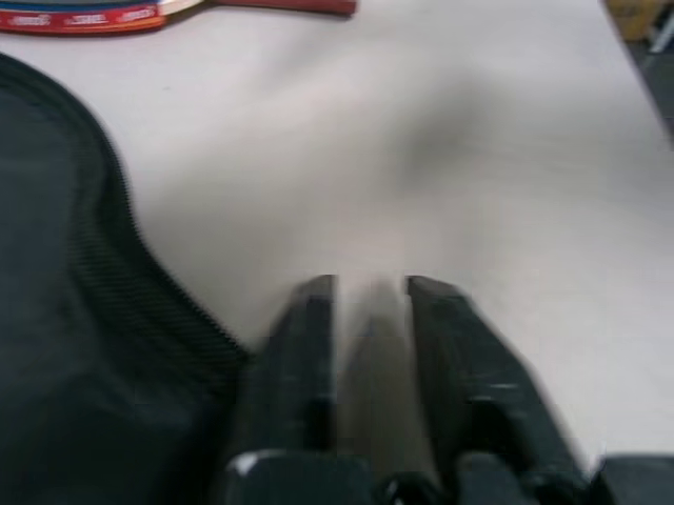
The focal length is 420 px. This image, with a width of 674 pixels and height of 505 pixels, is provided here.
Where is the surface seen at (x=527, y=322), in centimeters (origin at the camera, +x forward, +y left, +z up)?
(10.9, -5.0, -1.8)

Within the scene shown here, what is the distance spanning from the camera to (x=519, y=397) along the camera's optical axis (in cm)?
6.1

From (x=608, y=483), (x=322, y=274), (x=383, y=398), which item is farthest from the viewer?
(x=322, y=274)

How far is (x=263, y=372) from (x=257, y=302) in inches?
1.30

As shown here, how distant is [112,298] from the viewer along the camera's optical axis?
0.086 meters

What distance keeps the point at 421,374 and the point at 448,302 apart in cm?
1.4

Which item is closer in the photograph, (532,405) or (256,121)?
(532,405)

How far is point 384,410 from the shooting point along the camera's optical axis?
3.17 inches

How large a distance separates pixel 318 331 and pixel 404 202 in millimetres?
77

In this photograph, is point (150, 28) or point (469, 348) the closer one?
point (469, 348)

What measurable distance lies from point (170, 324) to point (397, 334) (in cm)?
5.0

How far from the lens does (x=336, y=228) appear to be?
0.415ft

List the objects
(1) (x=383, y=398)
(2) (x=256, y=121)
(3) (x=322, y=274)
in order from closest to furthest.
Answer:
(1) (x=383, y=398) < (3) (x=322, y=274) < (2) (x=256, y=121)

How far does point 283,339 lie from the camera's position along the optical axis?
6.7 cm

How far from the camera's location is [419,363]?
79 mm

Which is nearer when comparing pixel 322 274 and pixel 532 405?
pixel 532 405

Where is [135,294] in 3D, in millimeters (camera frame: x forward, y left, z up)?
(86, 42, -8)

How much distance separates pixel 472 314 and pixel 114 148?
0.107 m

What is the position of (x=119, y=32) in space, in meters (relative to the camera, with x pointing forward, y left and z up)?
(0.205, 0.109, 0.111)

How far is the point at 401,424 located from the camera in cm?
8.0

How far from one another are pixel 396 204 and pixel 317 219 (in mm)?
26

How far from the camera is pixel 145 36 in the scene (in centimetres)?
20.8

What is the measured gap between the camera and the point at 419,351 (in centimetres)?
8.0
